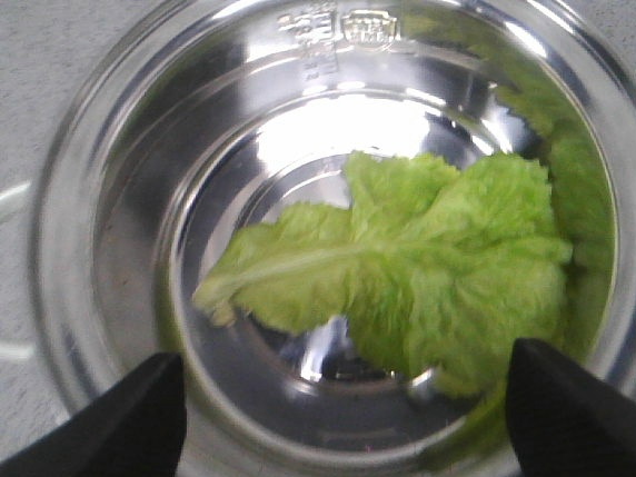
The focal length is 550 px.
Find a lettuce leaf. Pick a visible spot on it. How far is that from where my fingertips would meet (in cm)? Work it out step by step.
Where the fingertips would meet: at (344, 381), depth ≈ 12.0 cm
Lettuce leaf: at (443, 260), depth ≈ 24.6 cm
Forward = object depth - fingertip depth = 24.6 - 12.0 = 12.6 cm
Right of the fingertips ≈ 4.4 cm
Down from the fingertips ≈ -2.3 cm
Total distance = sqrt(forward^2 + right^2 + down^2) = sqrt(12.6^2 + 4.4^2 + (-2.3)^2) = 13.5 cm
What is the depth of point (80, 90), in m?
0.229
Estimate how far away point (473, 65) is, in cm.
25.4
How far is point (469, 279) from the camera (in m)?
0.238
